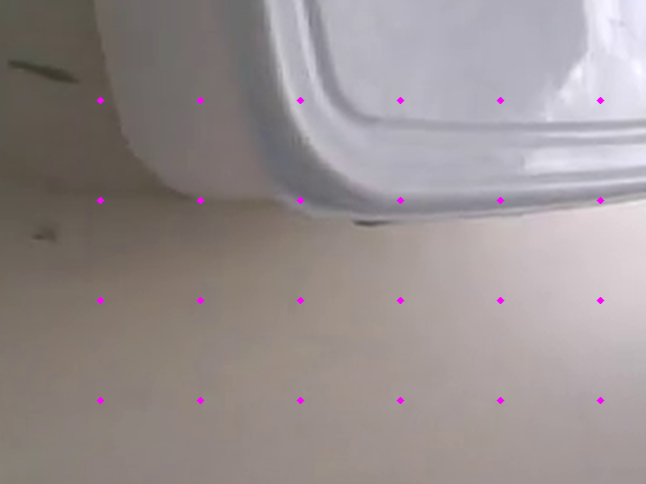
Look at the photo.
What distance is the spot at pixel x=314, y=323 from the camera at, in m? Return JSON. {"value_m": 0.272}
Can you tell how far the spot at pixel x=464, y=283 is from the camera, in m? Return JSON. {"value_m": 0.302}
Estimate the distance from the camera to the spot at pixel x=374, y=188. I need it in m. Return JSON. {"value_m": 0.161}
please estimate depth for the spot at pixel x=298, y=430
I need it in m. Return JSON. {"value_m": 0.268}
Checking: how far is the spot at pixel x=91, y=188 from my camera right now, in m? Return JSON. {"value_m": 0.240}
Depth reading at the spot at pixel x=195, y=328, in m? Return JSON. {"value_m": 0.253}
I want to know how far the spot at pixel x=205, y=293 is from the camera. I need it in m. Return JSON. {"value_m": 0.255}
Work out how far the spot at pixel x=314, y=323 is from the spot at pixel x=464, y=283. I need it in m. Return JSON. {"value_m": 0.050}
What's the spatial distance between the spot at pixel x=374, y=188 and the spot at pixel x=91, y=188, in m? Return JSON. {"value_m": 0.096}
